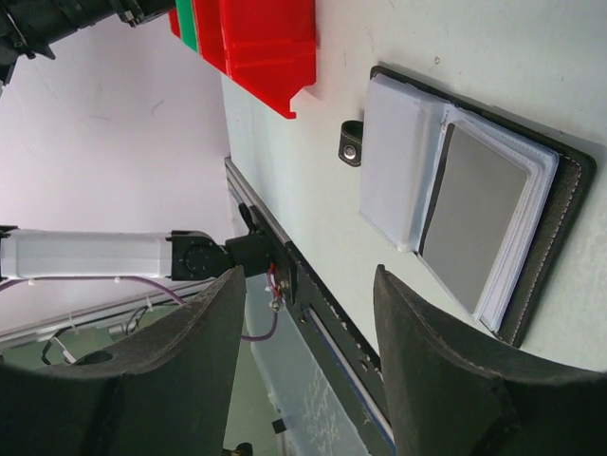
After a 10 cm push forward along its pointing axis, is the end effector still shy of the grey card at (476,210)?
no
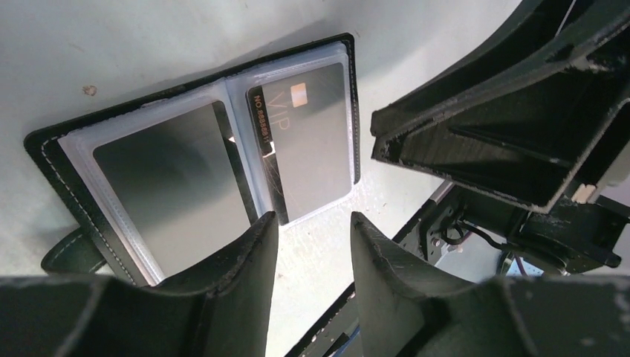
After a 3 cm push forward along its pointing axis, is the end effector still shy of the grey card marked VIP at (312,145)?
yes
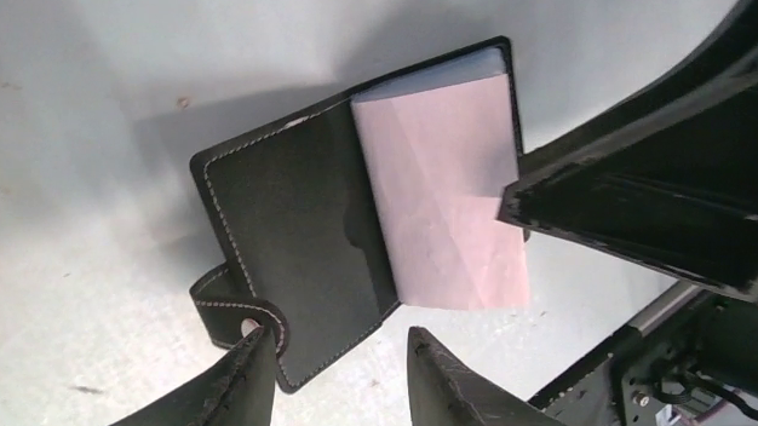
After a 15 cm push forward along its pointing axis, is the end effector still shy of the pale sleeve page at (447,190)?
no
